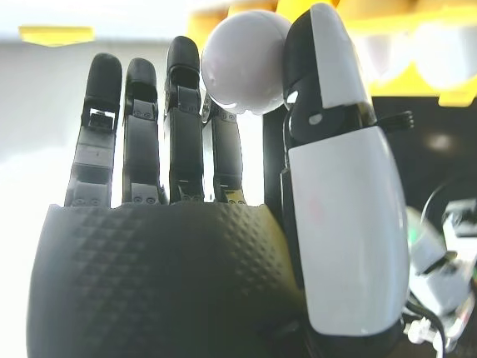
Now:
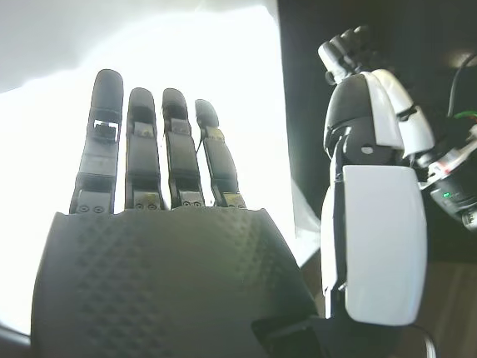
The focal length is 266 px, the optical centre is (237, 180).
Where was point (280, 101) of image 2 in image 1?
[258, 187]
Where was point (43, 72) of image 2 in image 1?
[31, 157]
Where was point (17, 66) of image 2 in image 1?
[7, 151]
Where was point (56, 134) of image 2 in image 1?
[32, 214]
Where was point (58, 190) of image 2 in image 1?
[24, 269]
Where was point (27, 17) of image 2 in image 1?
[25, 110]
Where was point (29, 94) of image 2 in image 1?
[13, 176]
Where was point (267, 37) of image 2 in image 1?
[247, 131]
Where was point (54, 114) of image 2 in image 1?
[34, 195]
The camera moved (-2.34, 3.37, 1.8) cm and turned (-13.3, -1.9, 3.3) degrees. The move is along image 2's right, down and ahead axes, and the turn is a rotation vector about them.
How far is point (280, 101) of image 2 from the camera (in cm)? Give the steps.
Match in image 1: (258, 187)
Lens distortion: small
With the camera's turn undone = (258, 187) rotated by (13.3, 1.9, -3.3) degrees = (266, 123)
Shift in y = 123 − 101 = 22 px
Pixels from centre = 123 − 180 = -57 px
Depth = (focal length × move down − pixels from centre × move ahead) ÷ shift = (266 × 3.37 − (-57) × 1.8) ÷ 22 = (896.42 − (-102.6)) ÷ 22 = 999.02 ÷ 22 = 45.4 cm
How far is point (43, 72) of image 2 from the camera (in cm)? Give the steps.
Match in image 1: (31, 157)
Lens distortion: too large to triangulate
Estimated depth ≈ 26.6 cm
